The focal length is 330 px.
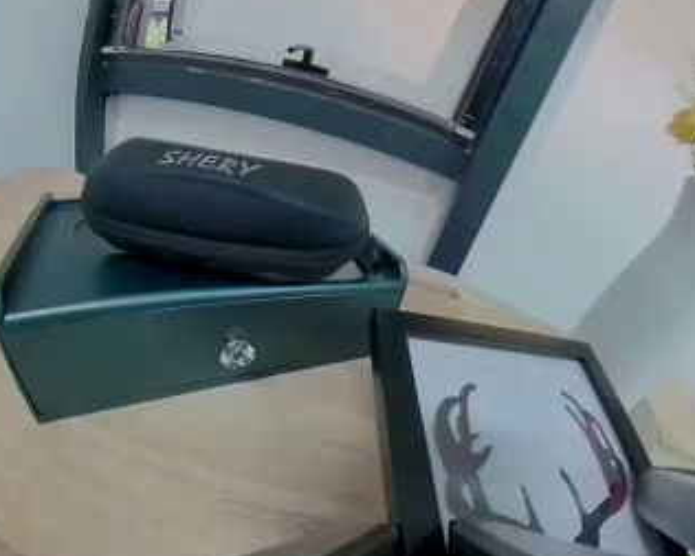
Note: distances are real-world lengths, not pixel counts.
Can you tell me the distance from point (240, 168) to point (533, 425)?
18.0 cm

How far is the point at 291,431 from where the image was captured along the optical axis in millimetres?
181

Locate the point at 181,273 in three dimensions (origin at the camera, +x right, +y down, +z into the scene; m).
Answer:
(-0.087, -0.005, 0.176)

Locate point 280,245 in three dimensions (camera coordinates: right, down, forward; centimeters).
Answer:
(-3.2, -1.6, 16.8)

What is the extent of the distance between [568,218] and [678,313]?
59.6 cm

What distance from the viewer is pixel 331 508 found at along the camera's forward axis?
0.14 meters

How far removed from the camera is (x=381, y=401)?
0.12m

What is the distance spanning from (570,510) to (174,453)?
194mm

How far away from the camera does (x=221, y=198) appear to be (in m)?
0.16

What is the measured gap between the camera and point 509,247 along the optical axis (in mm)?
725

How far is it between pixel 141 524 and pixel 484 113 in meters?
0.71

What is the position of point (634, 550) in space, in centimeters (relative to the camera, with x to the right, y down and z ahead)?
(12.2, 11.3, 7.5)

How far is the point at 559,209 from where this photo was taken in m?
0.67

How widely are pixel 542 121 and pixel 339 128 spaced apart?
41.1 centimetres

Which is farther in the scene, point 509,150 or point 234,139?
point 234,139

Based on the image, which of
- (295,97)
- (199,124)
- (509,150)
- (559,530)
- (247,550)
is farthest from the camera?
(199,124)

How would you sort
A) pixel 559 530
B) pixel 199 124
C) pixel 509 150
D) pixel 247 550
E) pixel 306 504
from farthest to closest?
pixel 199 124 > pixel 509 150 > pixel 306 504 > pixel 247 550 > pixel 559 530

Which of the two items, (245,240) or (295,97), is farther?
(295,97)

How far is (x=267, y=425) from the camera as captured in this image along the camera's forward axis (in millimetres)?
181

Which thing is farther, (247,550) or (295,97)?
(295,97)

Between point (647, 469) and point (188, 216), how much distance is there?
254 millimetres

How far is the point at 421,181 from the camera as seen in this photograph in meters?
0.71

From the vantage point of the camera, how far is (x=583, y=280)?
0.71m
